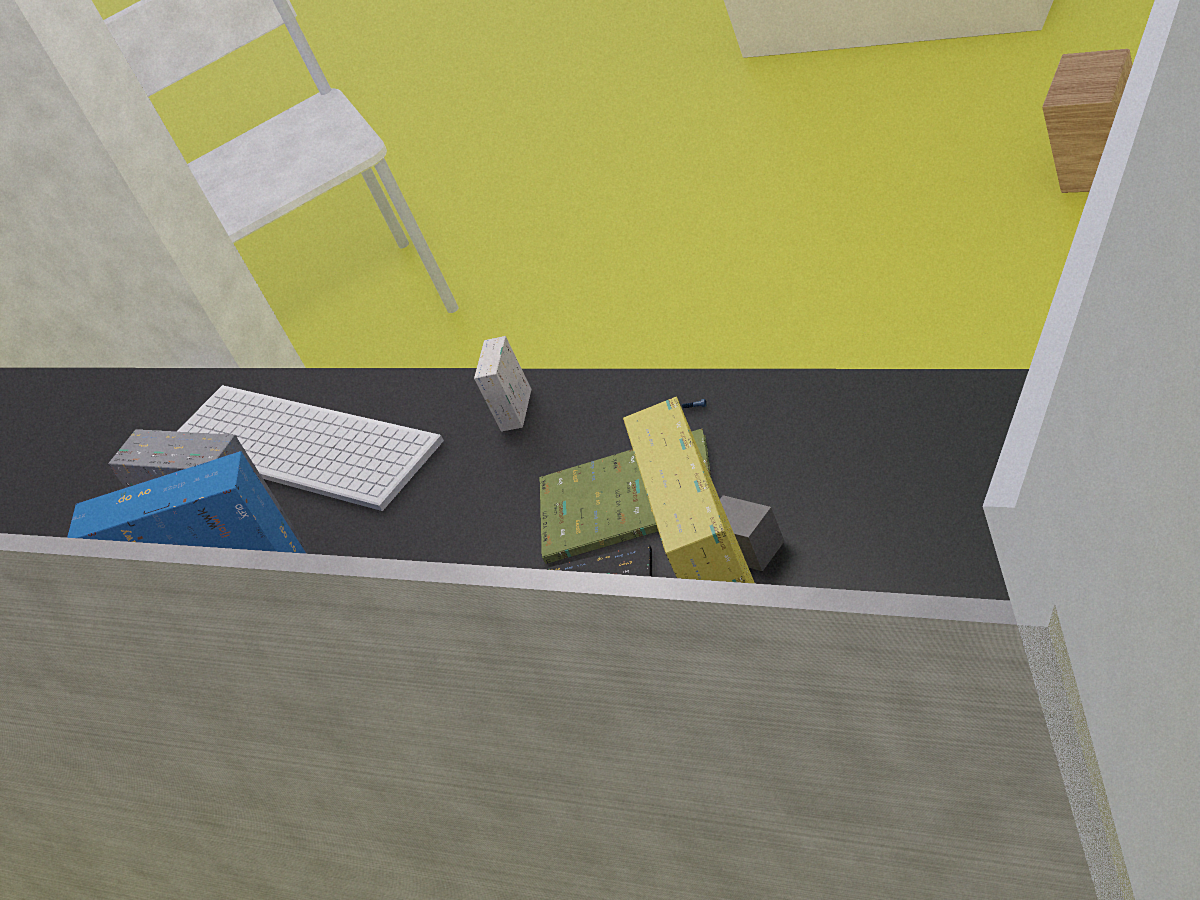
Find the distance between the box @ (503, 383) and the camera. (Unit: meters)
approx. 2.24 metres
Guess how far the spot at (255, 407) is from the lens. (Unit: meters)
approx. 2.50 metres
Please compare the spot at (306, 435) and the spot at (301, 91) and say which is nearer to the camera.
the spot at (306, 435)
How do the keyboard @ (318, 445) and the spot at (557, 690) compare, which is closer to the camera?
the spot at (557, 690)
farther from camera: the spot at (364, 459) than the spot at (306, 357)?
nope
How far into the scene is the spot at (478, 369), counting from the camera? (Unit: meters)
approx. 2.24 metres
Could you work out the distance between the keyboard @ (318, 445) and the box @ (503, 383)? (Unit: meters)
approx. 0.30 metres
